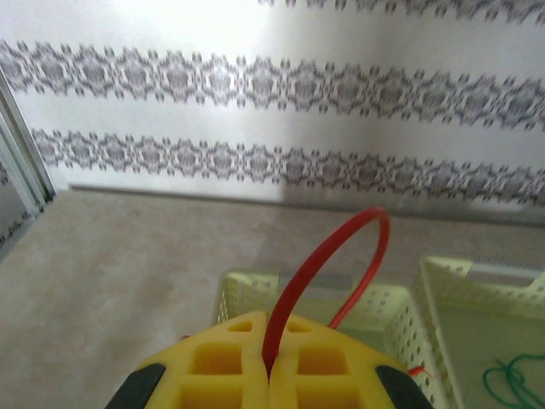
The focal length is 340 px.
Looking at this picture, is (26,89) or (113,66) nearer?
(113,66)

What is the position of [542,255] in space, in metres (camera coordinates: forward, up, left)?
(0.522, -0.075, -0.435)

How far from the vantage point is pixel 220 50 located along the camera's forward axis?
0.440 meters

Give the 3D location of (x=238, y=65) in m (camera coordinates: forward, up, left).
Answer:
(0.450, 0.192, 0.039)

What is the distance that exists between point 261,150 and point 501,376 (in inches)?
16.62

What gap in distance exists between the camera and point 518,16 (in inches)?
15.49

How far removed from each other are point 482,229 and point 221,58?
0.499 meters

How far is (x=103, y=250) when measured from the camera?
486 mm

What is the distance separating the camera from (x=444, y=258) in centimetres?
39.6

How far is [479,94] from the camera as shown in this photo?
1.483 feet

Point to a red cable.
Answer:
(325,248)

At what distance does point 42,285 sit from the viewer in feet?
1.432

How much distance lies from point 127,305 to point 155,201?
20.4 centimetres

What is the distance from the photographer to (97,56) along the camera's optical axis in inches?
17.92

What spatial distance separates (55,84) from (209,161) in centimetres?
24.7

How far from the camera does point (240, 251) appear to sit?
497mm

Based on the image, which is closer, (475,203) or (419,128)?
(419,128)

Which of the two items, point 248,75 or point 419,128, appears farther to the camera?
point 419,128
